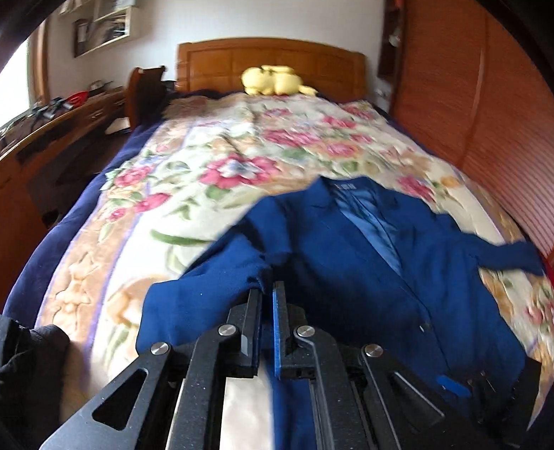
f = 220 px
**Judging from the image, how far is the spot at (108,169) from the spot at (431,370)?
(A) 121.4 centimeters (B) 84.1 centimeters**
B

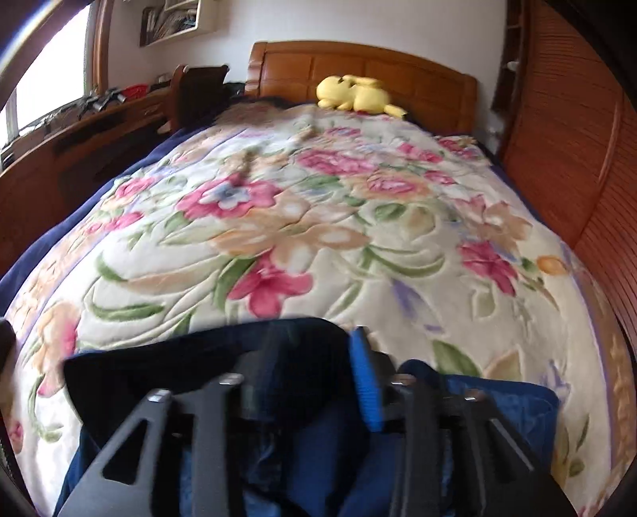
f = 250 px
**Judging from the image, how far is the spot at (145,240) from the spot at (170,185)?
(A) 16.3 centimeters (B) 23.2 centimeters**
A

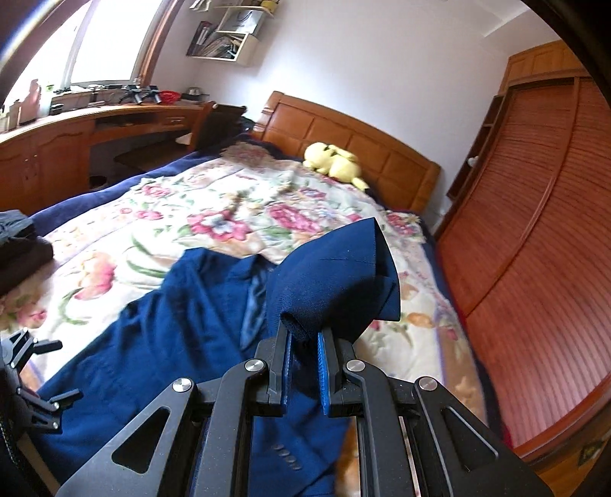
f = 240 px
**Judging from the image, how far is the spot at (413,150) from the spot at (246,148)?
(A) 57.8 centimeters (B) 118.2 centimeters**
B

